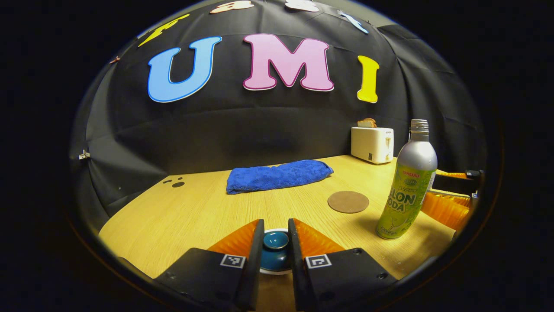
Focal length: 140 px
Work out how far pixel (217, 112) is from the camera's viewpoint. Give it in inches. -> approximately 18 inches
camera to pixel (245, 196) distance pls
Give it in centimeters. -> approximately 35 centimeters
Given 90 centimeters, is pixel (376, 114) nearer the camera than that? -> yes
